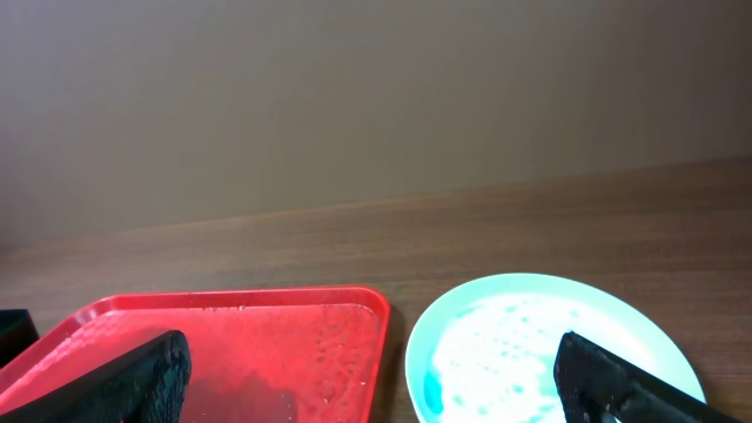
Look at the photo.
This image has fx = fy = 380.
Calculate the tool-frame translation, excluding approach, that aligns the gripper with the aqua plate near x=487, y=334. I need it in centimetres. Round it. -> 9 to the right, 15 down
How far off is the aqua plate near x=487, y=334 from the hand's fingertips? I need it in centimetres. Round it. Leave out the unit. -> 25
